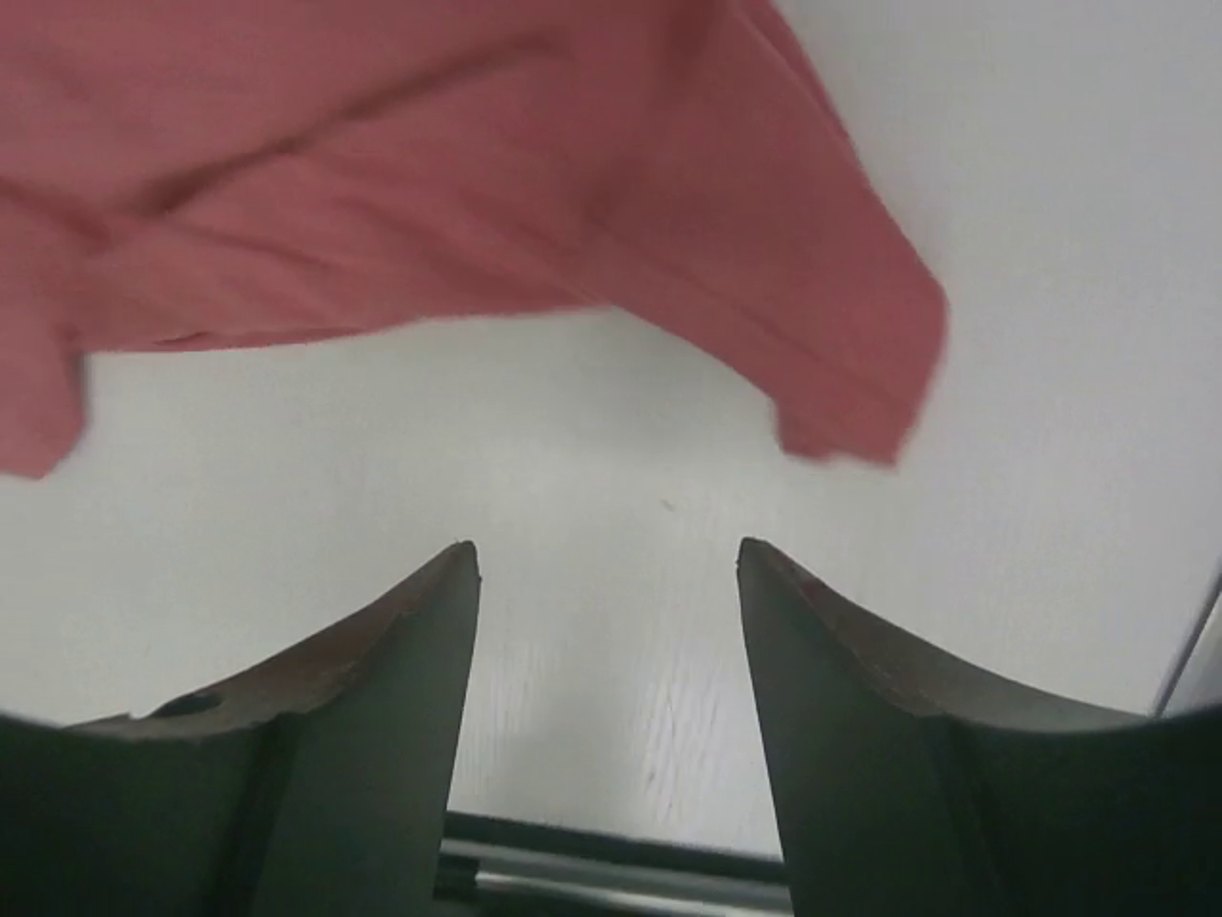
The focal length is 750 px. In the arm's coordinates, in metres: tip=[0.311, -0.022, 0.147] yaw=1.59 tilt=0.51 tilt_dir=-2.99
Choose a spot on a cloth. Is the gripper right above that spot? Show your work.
Cloth: pixel (235, 172)
Where the gripper would land: (638, 377)
Gap right in the picture: about -0.140 m
Gap up in the picture: about 0.074 m
Picture right, in the arm's axes = (cos(yaw), sin(yaw)) = (cos(1.59), sin(1.59)) = (-0.019, 1.000)
Picture up, in the arm's axes = (-sin(yaw), cos(yaw)) = (-1.000, -0.019)
Move = gap right * picture right + gap up * picture up = -0.140 * (-0.019, 1.000) + 0.074 * (-1.000, -0.019) = (-0.071, -0.141) m
Goal = tip + move = (0.311, -0.022) + (-0.071, -0.141) = (0.240, -0.163) m
Length of the move = sqrt((-0.071)^2 + (-0.141)^2) = 0.158 m
Lined up (within 0.02 m)? 0.158 >= 0.02, so no
